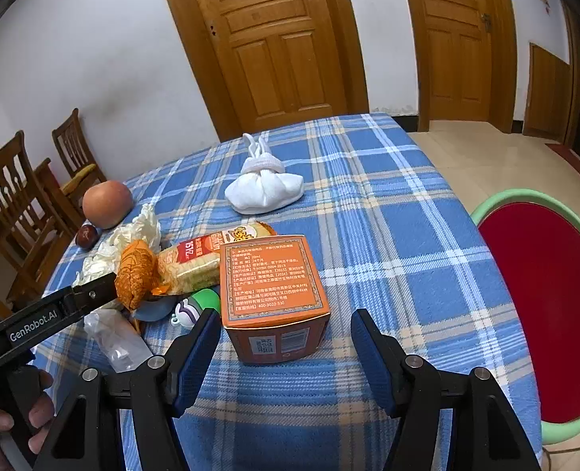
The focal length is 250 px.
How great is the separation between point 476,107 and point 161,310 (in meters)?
2.320

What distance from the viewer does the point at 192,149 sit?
1.521 meters

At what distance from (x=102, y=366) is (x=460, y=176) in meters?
1.429

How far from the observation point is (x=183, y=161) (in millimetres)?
366

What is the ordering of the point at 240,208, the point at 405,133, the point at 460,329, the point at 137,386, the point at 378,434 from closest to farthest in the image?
the point at 137,386 < the point at 378,434 < the point at 460,329 < the point at 240,208 < the point at 405,133

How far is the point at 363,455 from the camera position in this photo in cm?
7.7

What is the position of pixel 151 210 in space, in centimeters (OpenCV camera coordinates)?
(-12.3, -2.4, 19.5)

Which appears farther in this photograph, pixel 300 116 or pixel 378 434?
pixel 300 116

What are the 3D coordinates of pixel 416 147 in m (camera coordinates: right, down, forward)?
(0.141, -0.101, 0.239)

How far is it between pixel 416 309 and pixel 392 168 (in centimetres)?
14.6

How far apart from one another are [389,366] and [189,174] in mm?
330

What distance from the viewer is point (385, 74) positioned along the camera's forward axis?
46.04 inches

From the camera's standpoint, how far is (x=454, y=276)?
130 mm

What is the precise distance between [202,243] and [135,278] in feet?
0.169

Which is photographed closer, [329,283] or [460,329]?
[460,329]

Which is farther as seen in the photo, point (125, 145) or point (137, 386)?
point (125, 145)

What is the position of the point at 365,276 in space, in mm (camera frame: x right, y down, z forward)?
(47, 25, 147)

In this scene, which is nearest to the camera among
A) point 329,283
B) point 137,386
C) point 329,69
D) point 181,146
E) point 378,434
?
point 137,386

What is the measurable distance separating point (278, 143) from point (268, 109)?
1.474 m

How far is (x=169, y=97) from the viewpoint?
4.063 feet

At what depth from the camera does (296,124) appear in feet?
1.132

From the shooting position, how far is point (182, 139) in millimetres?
1460

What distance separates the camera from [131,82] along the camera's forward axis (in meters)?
1.111
